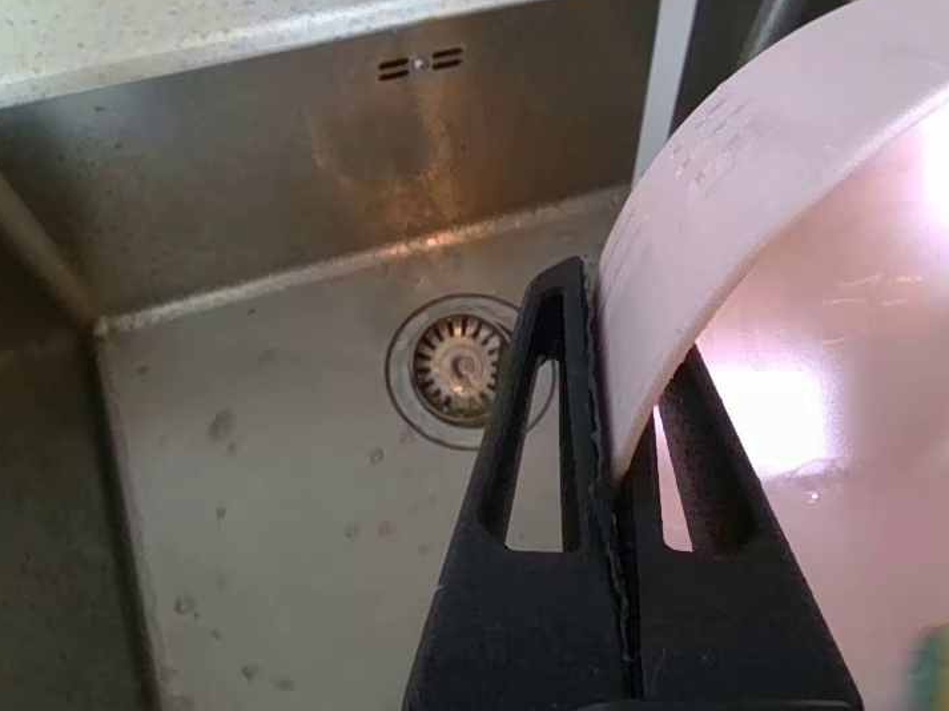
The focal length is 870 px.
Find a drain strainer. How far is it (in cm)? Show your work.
Pixel: (446, 360)
Endpoints: (426, 436), (462, 296)
Span in pixels = √((462 − 426)² + (436 − 296)²) = 145 px
Physical span ≈ 10.0 cm
Depth = focal length × physical span ÷ span in pixels = 870 × 10.0 ÷ 145 = 60.0 cm
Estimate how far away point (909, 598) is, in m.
0.161
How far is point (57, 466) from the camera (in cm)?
44.3
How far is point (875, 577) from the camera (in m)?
0.164
